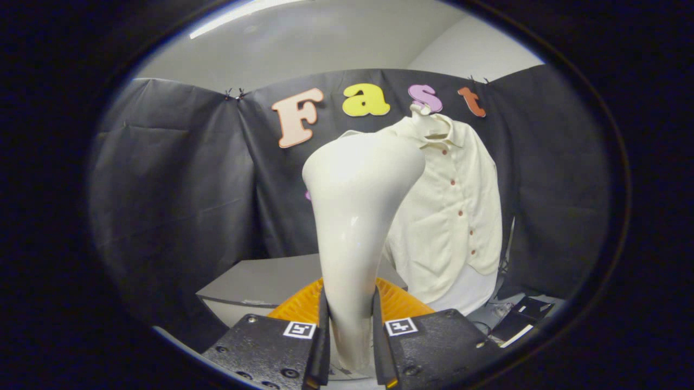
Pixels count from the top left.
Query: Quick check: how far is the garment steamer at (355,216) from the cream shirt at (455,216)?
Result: 17.2 inches
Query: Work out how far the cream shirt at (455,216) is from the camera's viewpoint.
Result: 16.9 inches
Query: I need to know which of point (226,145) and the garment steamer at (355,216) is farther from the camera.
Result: Point (226,145)
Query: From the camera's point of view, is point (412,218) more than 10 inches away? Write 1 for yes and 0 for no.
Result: 1
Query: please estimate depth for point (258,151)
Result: 27.1 inches
